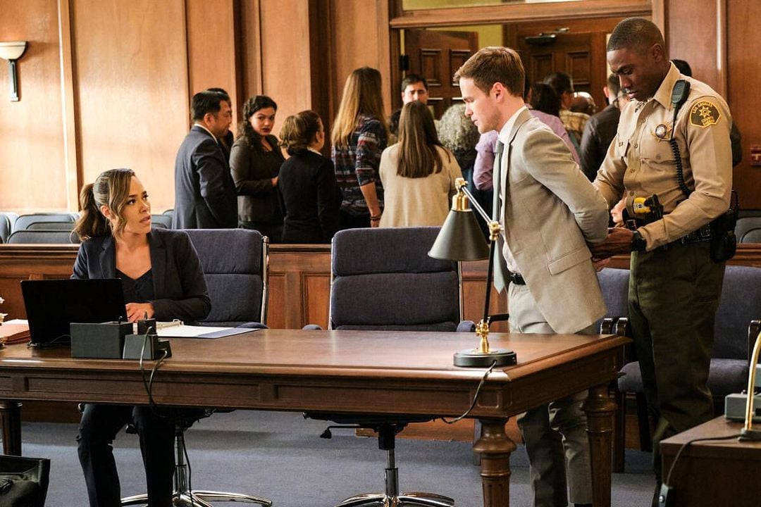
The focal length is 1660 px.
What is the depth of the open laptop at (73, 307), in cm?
497.5
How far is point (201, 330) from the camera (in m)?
5.333
